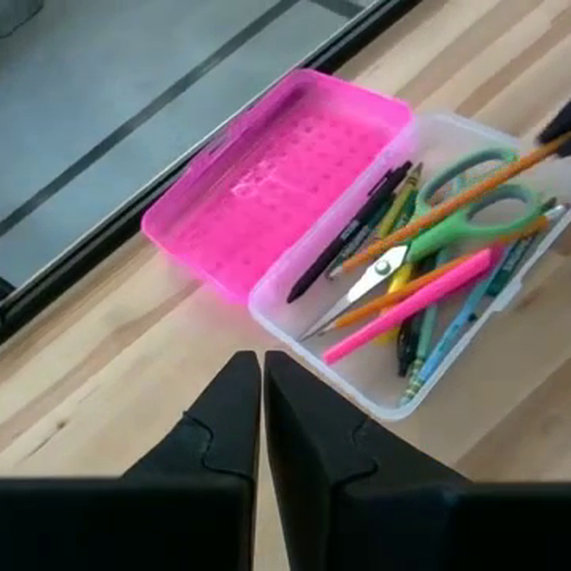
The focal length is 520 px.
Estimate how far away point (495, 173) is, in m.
0.345
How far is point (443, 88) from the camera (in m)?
0.450
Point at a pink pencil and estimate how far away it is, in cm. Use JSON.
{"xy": [486, 259], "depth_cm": 33.2}
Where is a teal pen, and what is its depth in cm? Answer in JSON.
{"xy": [467, 314], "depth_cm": 33.1}
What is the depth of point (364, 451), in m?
0.064
